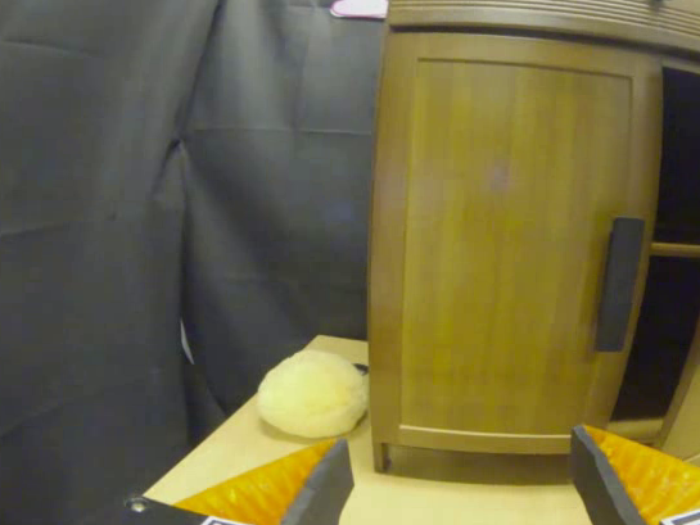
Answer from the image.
is the spot at (678, 487) more distant from the lens than the spot at (421, 53)
1: No
2: Yes
1: No

From where the camera stands, is the spot at (392, 104) or the spot at (642, 487) closer?
1: the spot at (642, 487)
2: the spot at (392, 104)
1: the spot at (642, 487)

what is distance between the spot at (642, 487) and the spot at (394, 164)
1: 28.6 in
2: 17.7 in
3: 11.0 in
3: 11.0 in

Estimate the distance that separates the spot at (421, 53) and the spot at (265, 497).
1: 18.7 in
2: 8.6 in
3: 12.7 in
3: 12.7 in

How far is the spot at (394, 164) from me, looking through this camera?
1: 11.9 in
2: 6.8 in
3: 3.9 in
4: 20.9 in
1: 11.9 in

Guess how far the spot at (265, 497) is from the lens.
1: 2.1 in
2: 2.9 in
3: 4.2 in
3: 4.2 in

Along the viewing direction, how far away is the spot at (206, 496)?
1: 8.4 in
2: 4.1 in
2: 4.1 in

